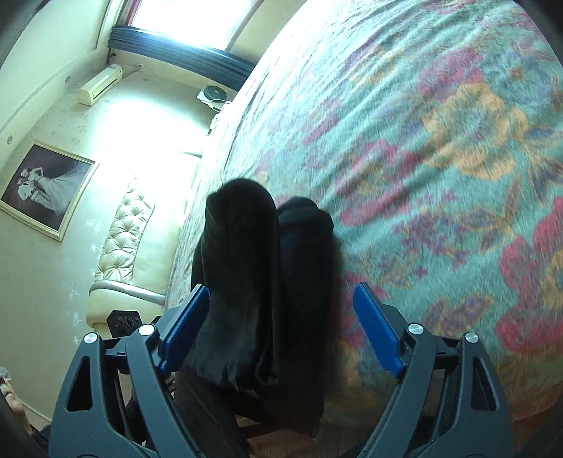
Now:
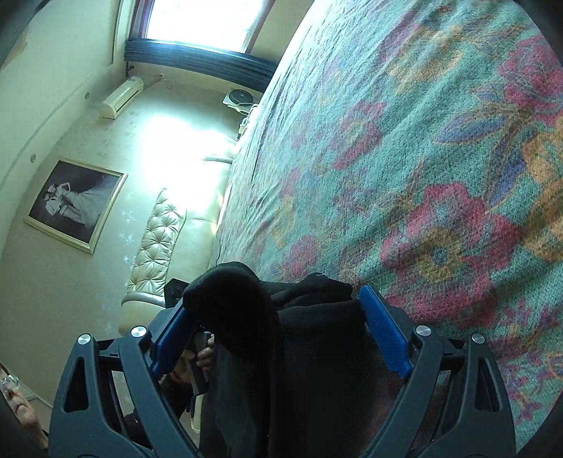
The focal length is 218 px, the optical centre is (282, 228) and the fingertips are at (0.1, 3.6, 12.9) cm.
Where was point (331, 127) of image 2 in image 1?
[302, 116]
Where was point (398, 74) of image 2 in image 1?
[355, 80]
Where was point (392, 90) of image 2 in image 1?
[349, 90]
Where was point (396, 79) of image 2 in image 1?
[353, 83]
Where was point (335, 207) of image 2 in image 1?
[303, 170]
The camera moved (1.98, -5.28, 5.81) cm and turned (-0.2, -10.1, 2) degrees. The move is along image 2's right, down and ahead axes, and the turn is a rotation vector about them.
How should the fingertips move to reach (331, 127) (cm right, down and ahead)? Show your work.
In image 1: (302, 116)
Lens distortion: too large to triangulate
Depth ≈ 22.2 cm
Right of the camera ≈ 5.5 cm
Down from the camera ≈ -11.4 cm
Offset = (right, down, depth) - fingertips = (5.5, -11.4, 22.2) - (0.1, 3.6, 12.9) = (5.4, -15.0, 9.3) cm
Is that point where the fingertips would close? no
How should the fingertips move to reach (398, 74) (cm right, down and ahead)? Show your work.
In image 1: (355, 80)
Lens distortion: too large to triangulate
Depth ≈ 12.0 cm
Right of the camera ≈ 9.1 cm
Down from the camera ≈ -12.0 cm
Offset = (right, down, depth) - fingertips = (9.1, -12.0, 12.0) - (0.1, 3.6, 12.9) = (9.0, -15.6, -0.9) cm
Is that point where the fingertips would close? no
